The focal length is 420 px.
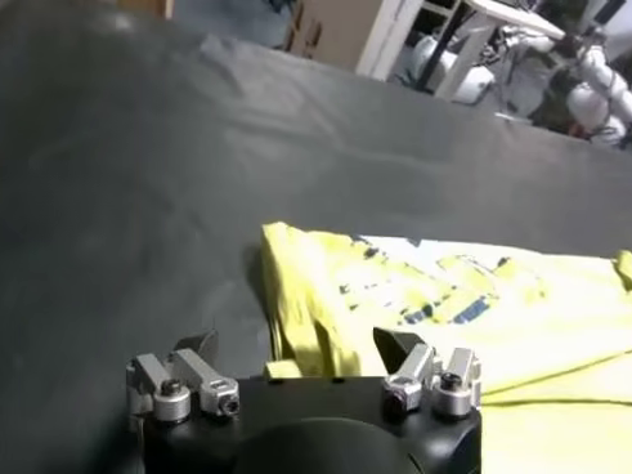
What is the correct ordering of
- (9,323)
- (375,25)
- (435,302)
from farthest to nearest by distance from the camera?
1. (375,25)
2. (435,302)
3. (9,323)

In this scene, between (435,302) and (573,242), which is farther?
(573,242)

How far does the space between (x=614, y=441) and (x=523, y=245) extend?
0.19 m

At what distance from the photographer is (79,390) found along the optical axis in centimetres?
19.6

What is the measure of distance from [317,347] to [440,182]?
0.27m

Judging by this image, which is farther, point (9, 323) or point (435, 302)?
point (435, 302)

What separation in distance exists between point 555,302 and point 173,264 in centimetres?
31.7

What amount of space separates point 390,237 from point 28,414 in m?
0.28

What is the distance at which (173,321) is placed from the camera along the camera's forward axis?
0.24 metres

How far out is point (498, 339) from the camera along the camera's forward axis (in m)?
0.31

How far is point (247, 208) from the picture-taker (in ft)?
1.06

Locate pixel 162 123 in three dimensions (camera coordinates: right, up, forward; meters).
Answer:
(-0.132, 0.098, 0.353)

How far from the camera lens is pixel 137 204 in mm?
284

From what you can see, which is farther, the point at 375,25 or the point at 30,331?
the point at 375,25

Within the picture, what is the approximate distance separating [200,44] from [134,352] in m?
0.38

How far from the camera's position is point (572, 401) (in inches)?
12.04

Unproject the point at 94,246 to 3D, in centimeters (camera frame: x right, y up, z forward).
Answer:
(-13.6, -0.6, 24.9)

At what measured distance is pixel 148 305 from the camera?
0.24m

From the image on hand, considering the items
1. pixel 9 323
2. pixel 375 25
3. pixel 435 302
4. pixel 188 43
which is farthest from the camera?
pixel 375 25

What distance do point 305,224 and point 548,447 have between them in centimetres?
22.3

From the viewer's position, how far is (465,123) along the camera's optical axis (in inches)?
23.65

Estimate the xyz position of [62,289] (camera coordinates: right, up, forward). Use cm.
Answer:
(-14.1, -2.9, 22.4)

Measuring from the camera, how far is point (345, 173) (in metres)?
0.41
